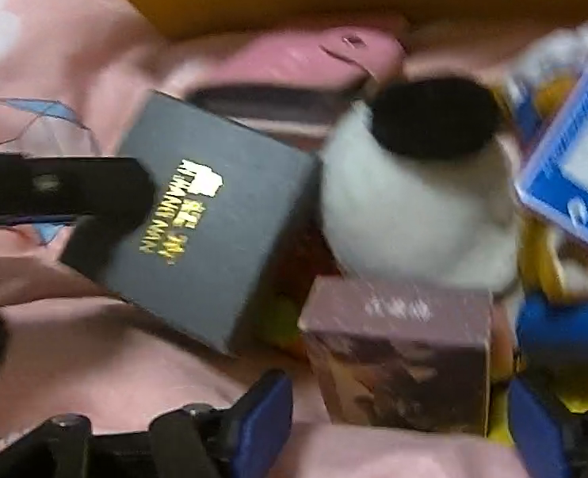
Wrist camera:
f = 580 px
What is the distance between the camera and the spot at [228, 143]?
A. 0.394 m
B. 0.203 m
B. 0.203 m
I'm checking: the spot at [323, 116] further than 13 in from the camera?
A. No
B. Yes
A. No
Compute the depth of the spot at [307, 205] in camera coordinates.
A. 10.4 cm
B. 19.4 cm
B. 19.4 cm
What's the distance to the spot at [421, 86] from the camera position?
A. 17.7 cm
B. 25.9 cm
A. 17.7 cm
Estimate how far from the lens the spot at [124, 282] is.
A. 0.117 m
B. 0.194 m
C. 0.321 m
B. 0.194 m
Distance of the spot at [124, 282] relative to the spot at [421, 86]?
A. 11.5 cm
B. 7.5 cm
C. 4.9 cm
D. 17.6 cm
A. 11.5 cm
